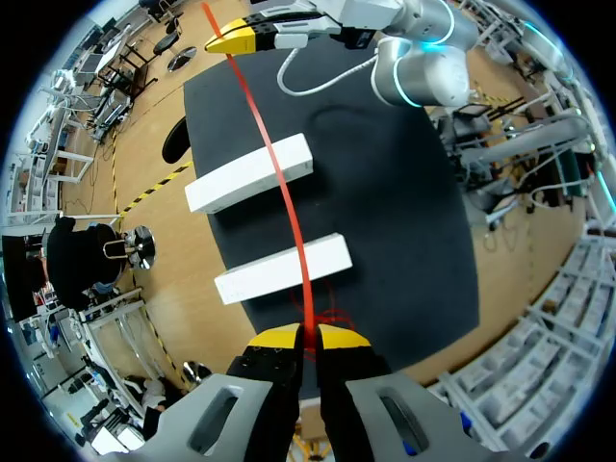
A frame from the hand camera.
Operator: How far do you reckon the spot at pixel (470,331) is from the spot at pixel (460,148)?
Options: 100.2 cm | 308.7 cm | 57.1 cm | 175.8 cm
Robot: 100.2 cm
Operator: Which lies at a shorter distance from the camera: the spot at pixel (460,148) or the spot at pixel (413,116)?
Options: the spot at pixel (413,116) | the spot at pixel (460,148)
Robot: the spot at pixel (413,116)
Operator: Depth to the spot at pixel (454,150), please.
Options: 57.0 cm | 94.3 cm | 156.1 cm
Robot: 94.3 cm
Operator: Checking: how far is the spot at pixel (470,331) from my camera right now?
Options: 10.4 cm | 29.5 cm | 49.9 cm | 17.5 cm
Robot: 49.9 cm
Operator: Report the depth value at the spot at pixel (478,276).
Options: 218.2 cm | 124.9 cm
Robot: 124.9 cm
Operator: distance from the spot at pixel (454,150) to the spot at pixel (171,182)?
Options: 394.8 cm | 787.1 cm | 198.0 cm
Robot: 198.0 cm
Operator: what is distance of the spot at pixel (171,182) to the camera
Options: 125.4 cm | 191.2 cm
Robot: 125.4 cm
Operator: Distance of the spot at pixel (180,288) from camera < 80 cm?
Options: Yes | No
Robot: No
